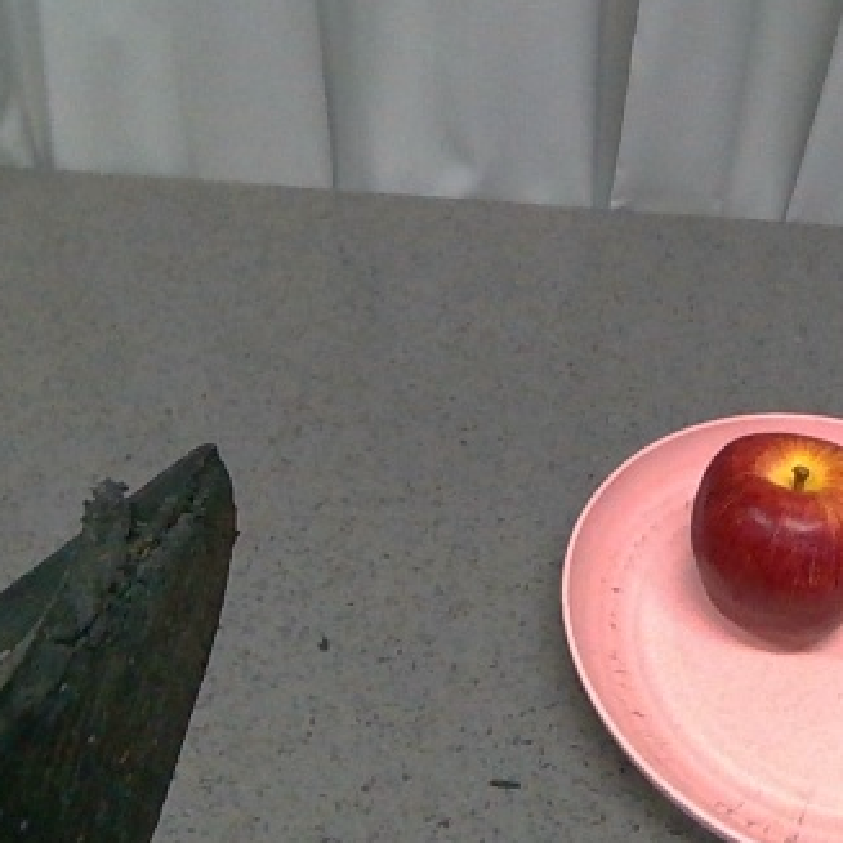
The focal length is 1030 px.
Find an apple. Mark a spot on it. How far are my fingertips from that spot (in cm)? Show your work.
Where the fingertips would meet: pixel (662, 484), depth ≈ 10.2 cm
Apple: pixel (784, 511), depth ≈ 39.5 cm
Forward = object depth - fingertip depth = 39.5 - 10.2 = 29.3 cm
Right of the fingertips ≈ 7.7 cm
Down from the fingertips ≈ 6.4 cm
Distance = √(forward² + right² + down²) = √(29.3² + 7.7² + 6.4²) = 31.0 cm
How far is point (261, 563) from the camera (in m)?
0.456
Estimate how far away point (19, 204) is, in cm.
71.5
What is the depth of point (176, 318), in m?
0.610
